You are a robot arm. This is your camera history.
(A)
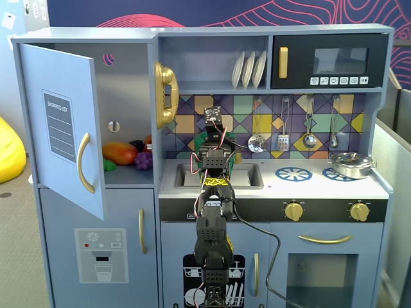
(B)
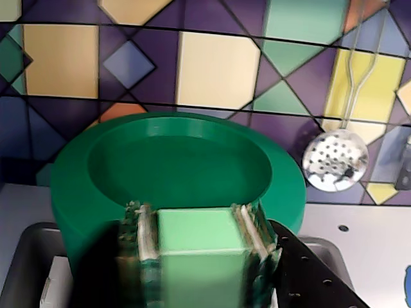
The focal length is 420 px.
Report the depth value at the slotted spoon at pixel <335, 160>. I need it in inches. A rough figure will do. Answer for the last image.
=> About 13 inches.
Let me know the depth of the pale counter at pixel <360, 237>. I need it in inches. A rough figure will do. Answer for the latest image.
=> About 14 inches.
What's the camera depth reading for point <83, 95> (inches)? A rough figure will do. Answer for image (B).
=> About 12 inches.
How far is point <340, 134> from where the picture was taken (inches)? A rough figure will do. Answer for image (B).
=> About 13 inches.
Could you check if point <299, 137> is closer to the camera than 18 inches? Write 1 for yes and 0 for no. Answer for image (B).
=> 1
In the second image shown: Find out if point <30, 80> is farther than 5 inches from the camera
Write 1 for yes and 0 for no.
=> 1
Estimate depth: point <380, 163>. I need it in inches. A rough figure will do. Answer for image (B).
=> About 14 inches.
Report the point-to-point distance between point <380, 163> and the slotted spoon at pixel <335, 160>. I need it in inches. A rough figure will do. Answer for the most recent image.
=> About 2 inches.
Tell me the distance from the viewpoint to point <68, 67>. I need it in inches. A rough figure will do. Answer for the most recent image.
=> About 12 inches.
